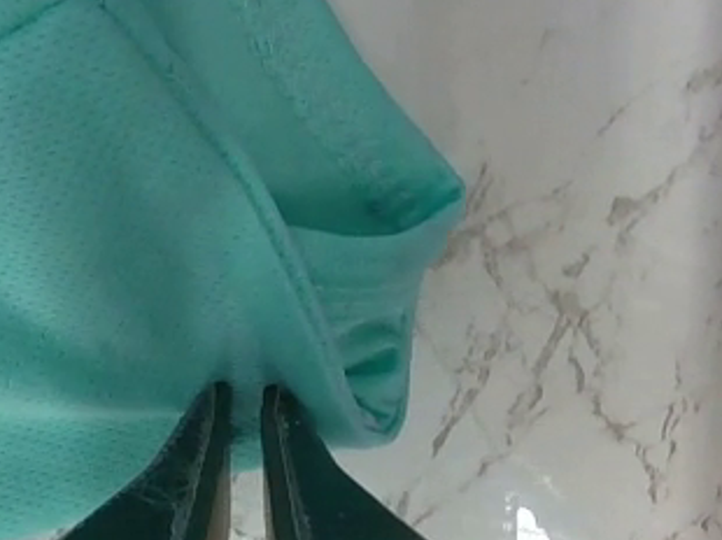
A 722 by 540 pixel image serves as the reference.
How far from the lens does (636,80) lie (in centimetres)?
15.6

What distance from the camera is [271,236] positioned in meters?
0.139

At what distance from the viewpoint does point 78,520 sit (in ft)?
0.295

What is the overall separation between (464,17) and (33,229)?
0.237 feet

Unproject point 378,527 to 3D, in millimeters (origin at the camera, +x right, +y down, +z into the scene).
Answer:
(2, 26, 92)

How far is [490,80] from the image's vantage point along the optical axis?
14.7 centimetres

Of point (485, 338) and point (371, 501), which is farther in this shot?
point (485, 338)

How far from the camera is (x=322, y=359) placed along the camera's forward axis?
0.147m

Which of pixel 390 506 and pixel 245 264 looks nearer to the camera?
pixel 390 506

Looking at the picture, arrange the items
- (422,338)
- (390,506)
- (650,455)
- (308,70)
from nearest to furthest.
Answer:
(390,506) < (308,70) < (422,338) < (650,455)

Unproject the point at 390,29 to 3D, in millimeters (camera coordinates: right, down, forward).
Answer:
(4, -36, 139)

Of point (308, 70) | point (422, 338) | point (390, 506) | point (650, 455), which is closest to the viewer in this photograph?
point (390, 506)

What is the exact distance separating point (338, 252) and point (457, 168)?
0.080 ft

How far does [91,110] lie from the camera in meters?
0.126

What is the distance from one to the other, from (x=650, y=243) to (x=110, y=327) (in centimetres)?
9.6

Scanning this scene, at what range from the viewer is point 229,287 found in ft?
0.465

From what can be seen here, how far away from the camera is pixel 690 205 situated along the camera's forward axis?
0.168 m

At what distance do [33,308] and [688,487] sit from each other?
136mm

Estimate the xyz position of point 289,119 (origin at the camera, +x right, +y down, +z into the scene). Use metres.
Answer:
(-0.011, -0.023, 0.138)

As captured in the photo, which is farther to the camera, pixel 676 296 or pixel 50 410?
pixel 676 296

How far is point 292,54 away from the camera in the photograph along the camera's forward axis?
0.134 metres

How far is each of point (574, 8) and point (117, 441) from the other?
0.100 meters

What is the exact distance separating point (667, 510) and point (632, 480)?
1.3 cm
